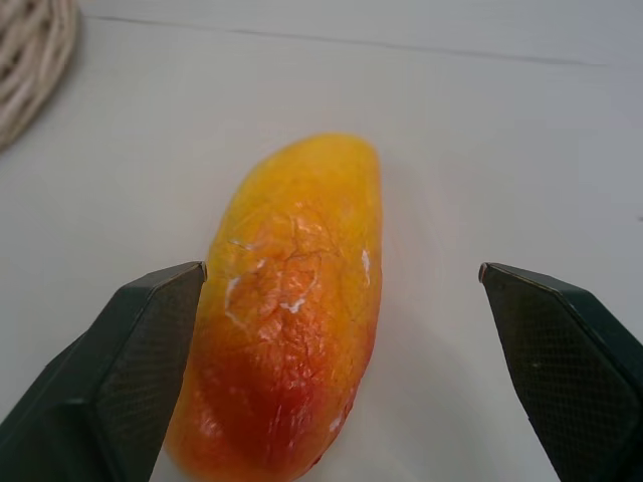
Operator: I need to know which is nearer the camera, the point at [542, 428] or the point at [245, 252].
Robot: The point at [542, 428]
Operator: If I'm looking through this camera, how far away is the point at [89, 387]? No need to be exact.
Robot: 0.05 meters
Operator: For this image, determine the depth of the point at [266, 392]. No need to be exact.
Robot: 0.09 meters
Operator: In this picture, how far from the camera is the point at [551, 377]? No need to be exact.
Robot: 0.07 meters
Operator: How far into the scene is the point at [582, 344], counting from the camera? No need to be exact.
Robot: 0.06 meters
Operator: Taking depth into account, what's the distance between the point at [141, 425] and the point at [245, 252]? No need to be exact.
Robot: 0.05 meters
